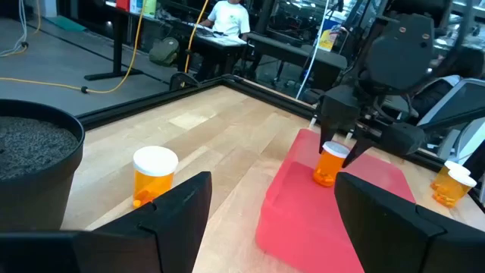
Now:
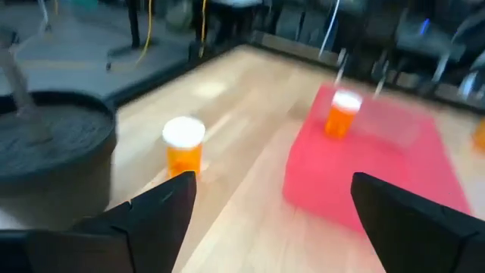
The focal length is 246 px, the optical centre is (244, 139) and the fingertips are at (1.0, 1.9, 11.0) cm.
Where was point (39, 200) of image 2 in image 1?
out of view
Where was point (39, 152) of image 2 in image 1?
out of view
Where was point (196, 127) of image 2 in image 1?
[170, 155]
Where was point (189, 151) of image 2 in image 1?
[159, 180]
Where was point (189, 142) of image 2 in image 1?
[160, 171]
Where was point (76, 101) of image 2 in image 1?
[42, 115]
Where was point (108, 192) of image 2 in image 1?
[62, 216]
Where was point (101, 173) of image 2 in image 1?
[58, 193]
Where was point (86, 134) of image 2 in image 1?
[46, 151]
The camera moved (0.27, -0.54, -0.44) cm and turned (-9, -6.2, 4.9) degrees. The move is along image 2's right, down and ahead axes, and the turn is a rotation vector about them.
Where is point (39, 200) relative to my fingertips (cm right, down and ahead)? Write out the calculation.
Match in image 1: out of view, so can't triangulate
Estimated depth ≈ 18.2 cm
Right of the camera ≈ -15.4 cm
Down from the camera ≈ 4.6 cm
Offset = (right, down, depth) − fingertips = (-15.4, 4.6, 18.2) − (1.0, 1.9, 11.0) = (-16.4, 2.7, 7.2) cm
Between the fingers? no
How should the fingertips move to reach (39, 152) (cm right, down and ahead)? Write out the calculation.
Match in image 1: out of view, so can't triangulate
Estimated depth ≈ 19.2 cm
Right of the camera ≈ -16.2 cm
Down from the camera ≈ 1.1 cm
Offset = (right, down, depth) − fingertips = (-16.2, 1.1, 19.2) − (1.0, 1.9, 11.0) = (-17.2, -0.8, 8.2) cm
Between the fingers? no
